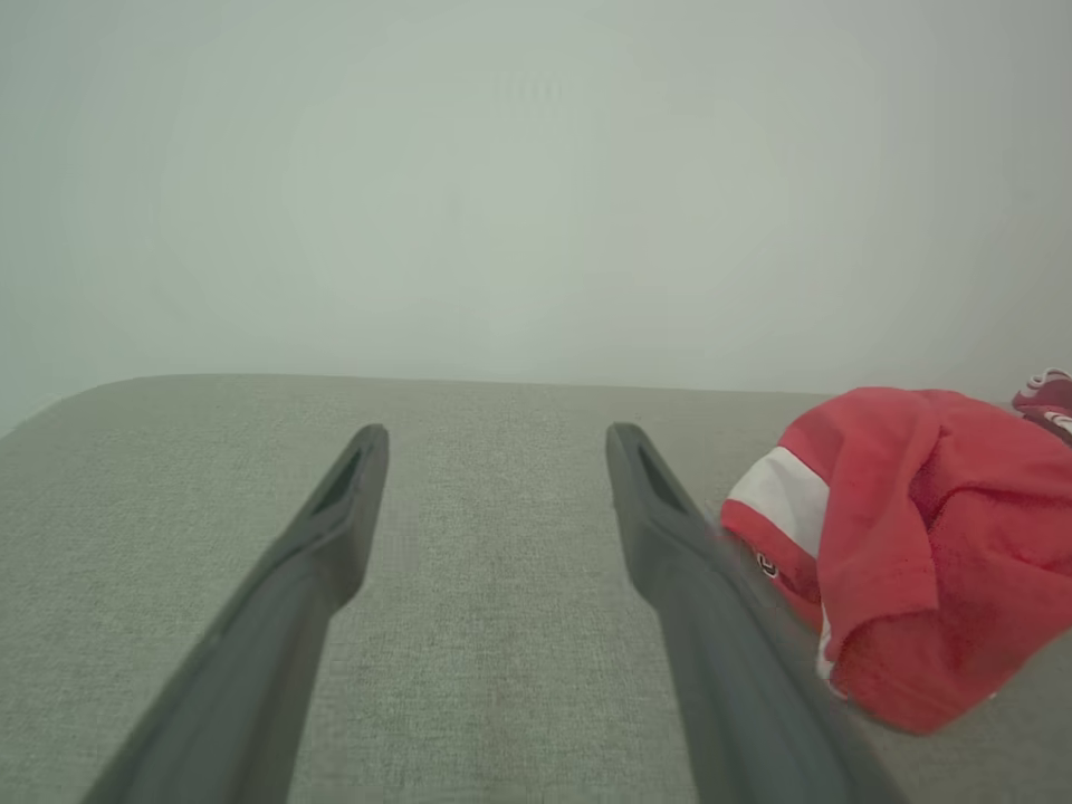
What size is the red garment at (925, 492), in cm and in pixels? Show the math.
Actual size ≈ 13.1 cm
Edges: (857, 390), (1033, 652)
Size in the image = √((1033 - 857)² + (652 - 390)²) = 316 px
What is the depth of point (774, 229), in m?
0.589
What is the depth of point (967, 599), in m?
0.185
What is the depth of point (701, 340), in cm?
64.2
